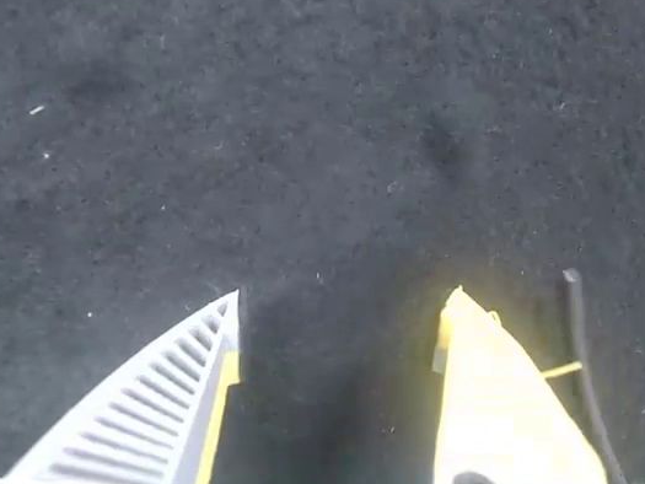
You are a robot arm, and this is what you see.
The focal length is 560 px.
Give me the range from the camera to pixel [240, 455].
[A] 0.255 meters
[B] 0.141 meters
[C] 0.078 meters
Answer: B
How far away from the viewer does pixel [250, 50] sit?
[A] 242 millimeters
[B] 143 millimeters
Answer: B
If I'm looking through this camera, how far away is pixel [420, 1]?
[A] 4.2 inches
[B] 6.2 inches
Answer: B
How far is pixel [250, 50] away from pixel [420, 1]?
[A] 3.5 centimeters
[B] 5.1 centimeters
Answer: B
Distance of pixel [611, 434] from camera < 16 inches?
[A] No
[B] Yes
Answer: B
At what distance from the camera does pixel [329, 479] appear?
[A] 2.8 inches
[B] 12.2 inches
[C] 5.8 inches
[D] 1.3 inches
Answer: C
